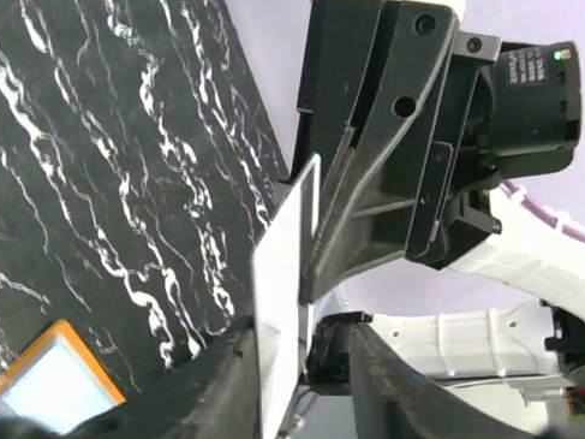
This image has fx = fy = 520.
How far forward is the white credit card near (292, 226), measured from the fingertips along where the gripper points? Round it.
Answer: 2 centimeters
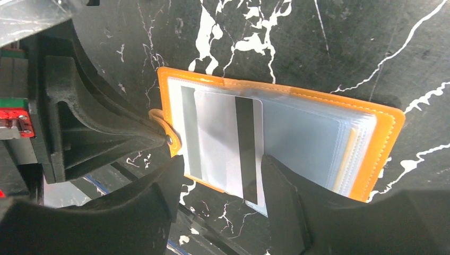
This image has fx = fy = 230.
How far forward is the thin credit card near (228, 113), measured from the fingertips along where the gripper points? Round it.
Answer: 3 centimeters
